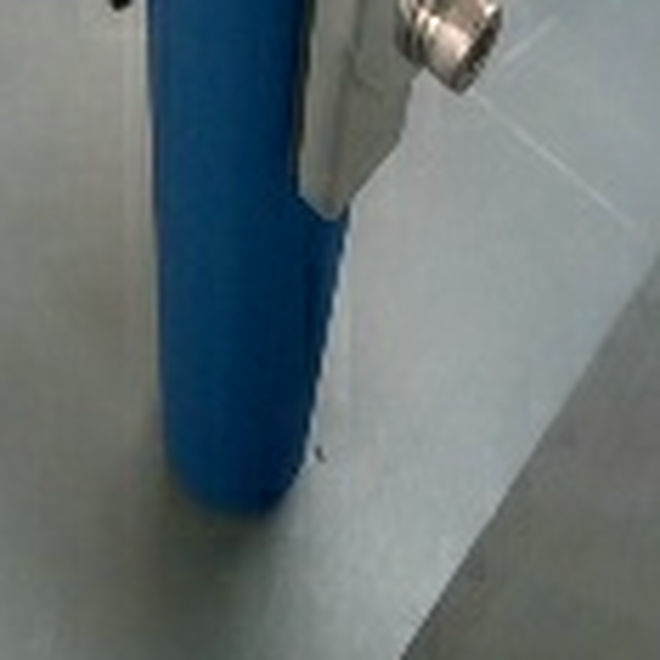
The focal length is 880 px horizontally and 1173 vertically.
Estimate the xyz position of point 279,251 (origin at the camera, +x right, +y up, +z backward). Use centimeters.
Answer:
(-1.0, 1.1, -16.3)

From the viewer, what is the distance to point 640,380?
0.241 m

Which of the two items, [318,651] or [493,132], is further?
[493,132]

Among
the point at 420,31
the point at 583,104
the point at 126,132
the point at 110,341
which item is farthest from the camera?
the point at 583,104

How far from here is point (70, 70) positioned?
28.8cm

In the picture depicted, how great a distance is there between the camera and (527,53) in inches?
12.44

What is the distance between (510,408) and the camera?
258mm

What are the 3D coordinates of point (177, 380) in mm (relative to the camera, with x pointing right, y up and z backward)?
(-36, -9, -204)

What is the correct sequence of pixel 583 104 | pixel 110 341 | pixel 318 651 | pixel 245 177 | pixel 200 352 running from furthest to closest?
1. pixel 583 104
2. pixel 110 341
3. pixel 318 651
4. pixel 200 352
5. pixel 245 177

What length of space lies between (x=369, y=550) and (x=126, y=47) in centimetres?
15.2

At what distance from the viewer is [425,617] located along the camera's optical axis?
22.4cm

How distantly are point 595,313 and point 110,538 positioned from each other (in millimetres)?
150

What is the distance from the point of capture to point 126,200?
27.0cm

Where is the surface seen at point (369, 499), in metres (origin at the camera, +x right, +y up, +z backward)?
(0.010, -0.033, -0.242)

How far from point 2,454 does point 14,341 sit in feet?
0.087

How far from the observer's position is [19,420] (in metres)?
0.236

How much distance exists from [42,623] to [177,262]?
0.089m

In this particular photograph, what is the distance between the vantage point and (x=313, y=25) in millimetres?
118

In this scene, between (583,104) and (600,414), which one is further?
(583,104)

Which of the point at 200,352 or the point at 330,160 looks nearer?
the point at 330,160

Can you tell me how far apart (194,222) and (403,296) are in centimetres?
11.9

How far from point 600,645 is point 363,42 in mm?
117

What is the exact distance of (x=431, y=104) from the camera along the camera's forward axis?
0.301 metres
